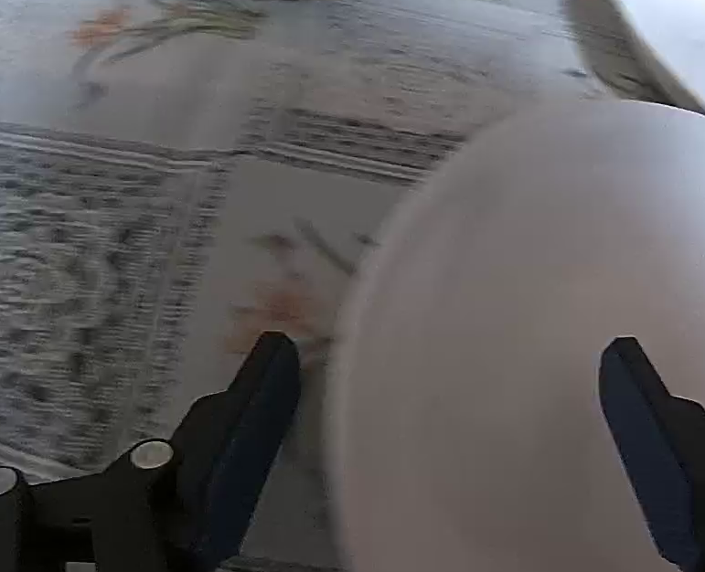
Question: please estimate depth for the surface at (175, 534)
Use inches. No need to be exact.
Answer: Its depth is about 3in.

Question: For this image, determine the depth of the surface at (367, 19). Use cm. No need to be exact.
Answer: Around 21cm.

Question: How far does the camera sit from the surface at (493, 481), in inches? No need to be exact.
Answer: That's 5in.

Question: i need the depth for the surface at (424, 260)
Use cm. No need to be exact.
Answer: It's about 12cm away.

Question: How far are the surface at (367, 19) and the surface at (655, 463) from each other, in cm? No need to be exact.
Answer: It comes to 20cm.

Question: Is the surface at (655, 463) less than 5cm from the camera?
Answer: no

